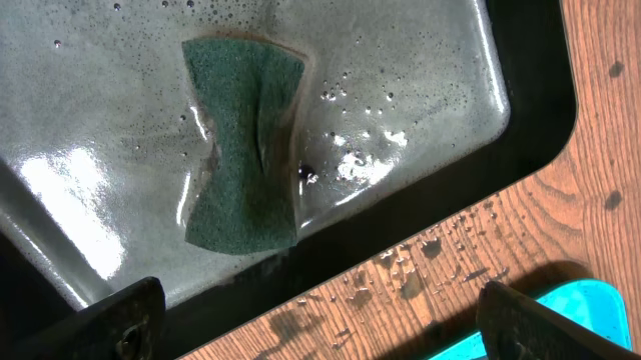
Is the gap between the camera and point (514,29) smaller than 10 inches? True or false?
True

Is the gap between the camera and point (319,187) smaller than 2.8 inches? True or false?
False

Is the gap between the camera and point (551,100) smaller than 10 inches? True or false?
True

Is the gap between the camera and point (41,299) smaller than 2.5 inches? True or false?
False

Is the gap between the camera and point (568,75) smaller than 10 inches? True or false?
True

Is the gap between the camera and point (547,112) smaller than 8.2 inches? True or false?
True

